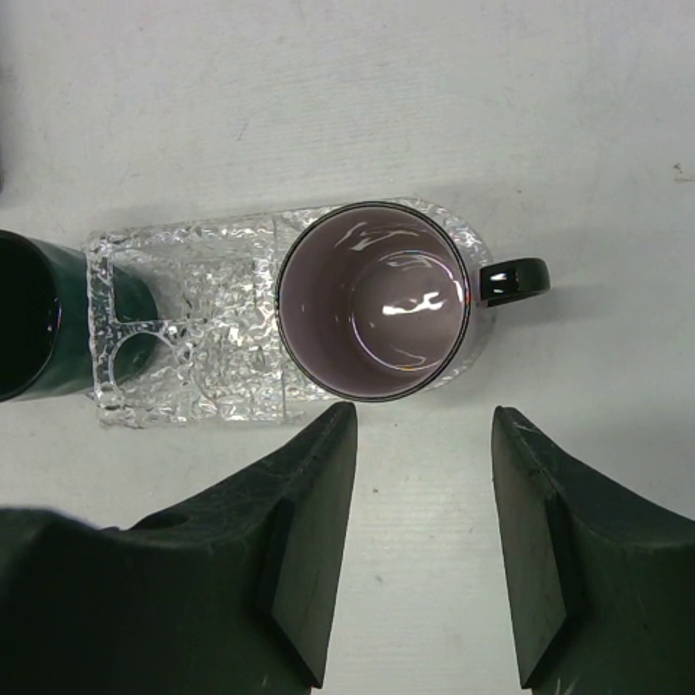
- L/R of the green mug seen at (32, 354) w.r.t. gripper: left
- forward gap from the fingertips along the approach axis to the green mug seen at (32, 354): 13 cm
